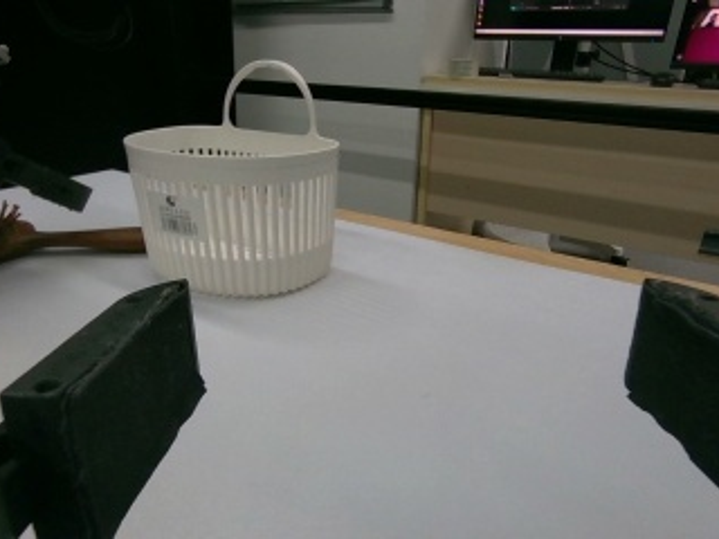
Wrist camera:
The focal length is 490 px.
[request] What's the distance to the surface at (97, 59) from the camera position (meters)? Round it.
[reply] 1.5 meters
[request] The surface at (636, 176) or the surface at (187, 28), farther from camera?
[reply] the surface at (187, 28)
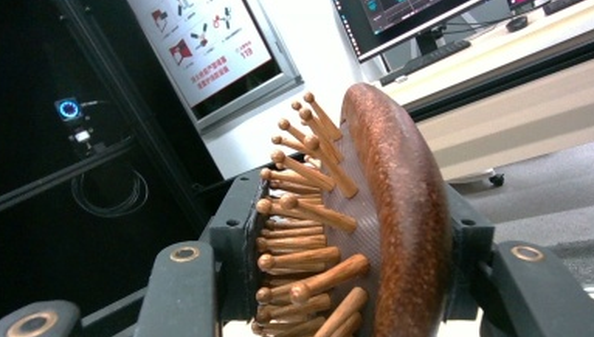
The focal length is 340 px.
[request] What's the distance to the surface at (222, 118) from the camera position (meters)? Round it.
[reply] 1.6 meters
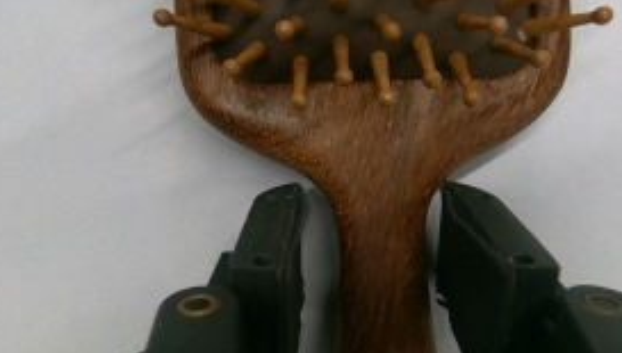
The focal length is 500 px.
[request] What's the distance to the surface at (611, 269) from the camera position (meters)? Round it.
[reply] 0.1 meters
